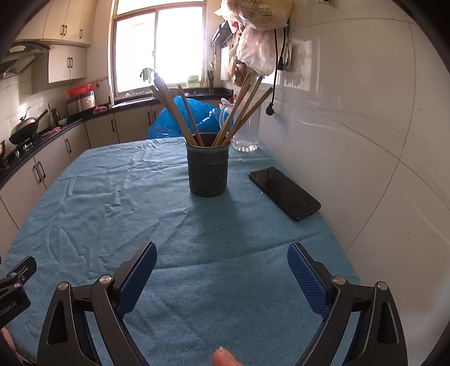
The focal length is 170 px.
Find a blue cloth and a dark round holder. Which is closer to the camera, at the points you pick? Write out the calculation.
Blue cloth: pixel (222, 283), depth ≈ 19.1 cm
Dark round holder: pixel (207, 163), depth ≈ 28.3 cm
Depths: 19.1 < 28.3
Closer to the camera: blue cloth
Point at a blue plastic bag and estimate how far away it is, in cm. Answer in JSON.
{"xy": [163, 124], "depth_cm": 74.7}
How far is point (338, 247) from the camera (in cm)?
22.7
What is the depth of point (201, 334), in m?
0.14
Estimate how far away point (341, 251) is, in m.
0.22
